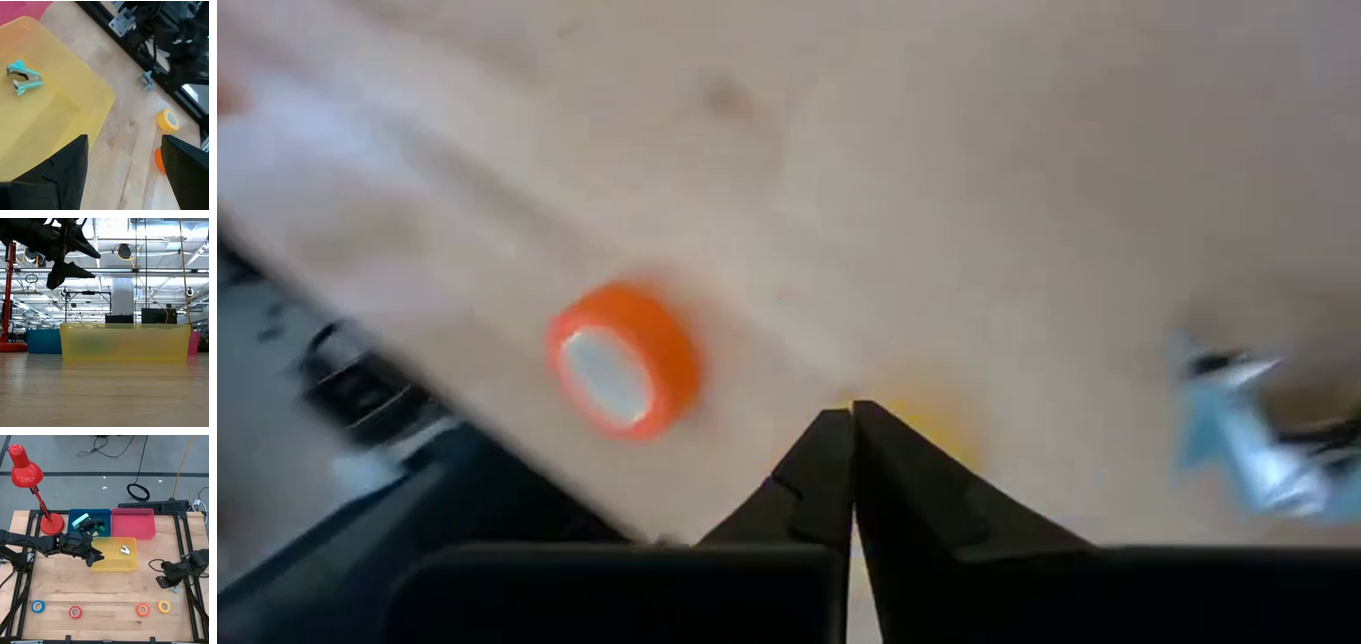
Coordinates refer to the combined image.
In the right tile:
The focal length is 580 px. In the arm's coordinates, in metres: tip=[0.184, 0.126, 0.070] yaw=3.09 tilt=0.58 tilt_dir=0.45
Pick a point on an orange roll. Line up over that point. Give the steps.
Orange roll: at (626, 358)
Spot straight below the gripper: (962, 261)
Offset right in the picture ~ -0.108 m
Offset up in the picture ~ -0.059 m
Picture right, in the arm's axes = (cos(yaw), sin(yaw)) = (cos(3.09), sin(3.09)) = (-0.999, 0.052)
Picture up, in the arm's axes = (-sin(yaw), cos(yaw)) = (-0.052, -0.999)
Move = offset right * picture right + offset up * picture up = -0.108 * (-0.999, 0.052) + (-0.059) * (-0.052, -0.999) = (0.111, 0.053) m
Goal = tip + move = (0.184, 0.126) + (0.111, 0.053) = (0.295, 0.179) m
Length of the move = sqrt(0.111**2 + 0.053**2) = 0.123 m
Lined up to begin with (within 0.02 m)? 0.123 >= 0.02, so no
